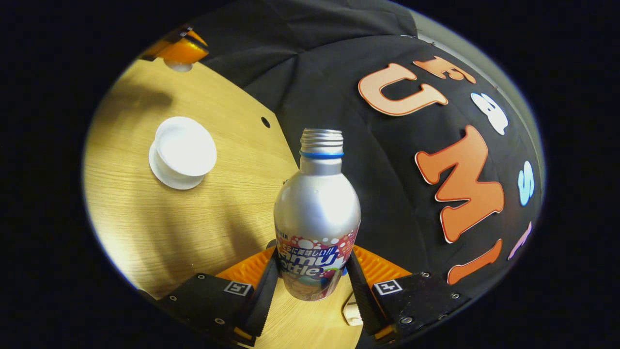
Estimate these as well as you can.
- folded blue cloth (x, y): not in this picture
